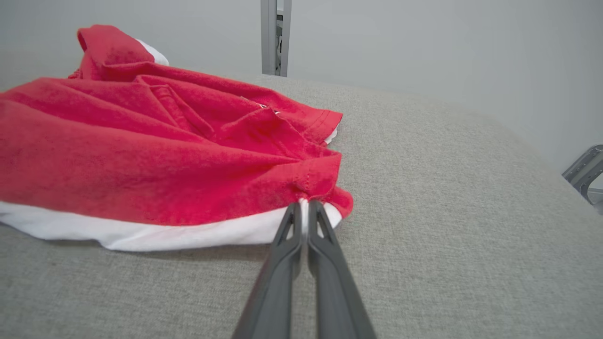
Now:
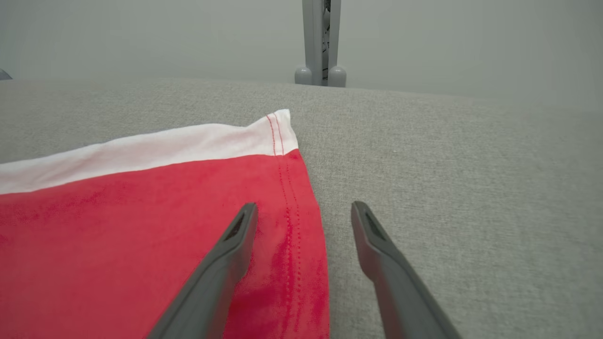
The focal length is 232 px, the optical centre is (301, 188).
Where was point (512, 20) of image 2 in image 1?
[382, 45]
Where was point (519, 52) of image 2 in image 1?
[389, 69]
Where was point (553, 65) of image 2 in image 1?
[412, 78]
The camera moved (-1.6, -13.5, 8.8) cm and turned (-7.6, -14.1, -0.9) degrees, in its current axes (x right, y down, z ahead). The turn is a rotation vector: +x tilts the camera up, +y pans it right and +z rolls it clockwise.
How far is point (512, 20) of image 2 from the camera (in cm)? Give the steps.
In image 1: (382, 45)
Lens distortion: too large to triangulate
Depth ≈ 35.0 cm
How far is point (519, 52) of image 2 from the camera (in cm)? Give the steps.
In image 1: (389, 69)
Lens distortion: too large to triangulate
Depth ≈ 38.0 cm
